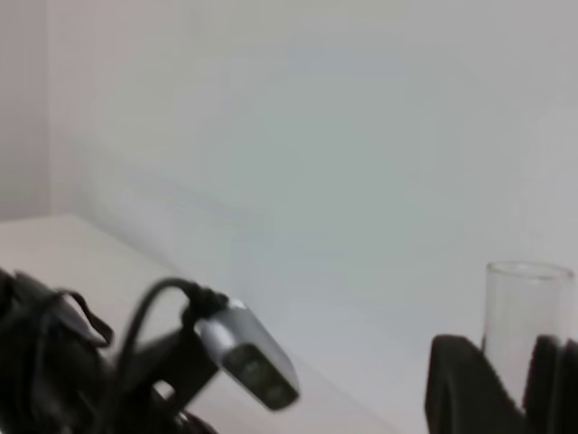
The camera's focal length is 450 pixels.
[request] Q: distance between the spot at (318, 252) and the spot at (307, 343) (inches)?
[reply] 6.1 in
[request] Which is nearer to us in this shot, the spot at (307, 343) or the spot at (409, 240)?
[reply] the spot at (409, 240)
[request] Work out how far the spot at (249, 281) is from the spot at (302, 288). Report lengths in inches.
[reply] 4.7 in
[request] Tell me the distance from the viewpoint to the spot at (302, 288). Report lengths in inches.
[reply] 28.1 in
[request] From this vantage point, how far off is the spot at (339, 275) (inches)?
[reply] 26.1 in
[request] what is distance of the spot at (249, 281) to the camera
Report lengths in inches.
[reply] 31.1 in
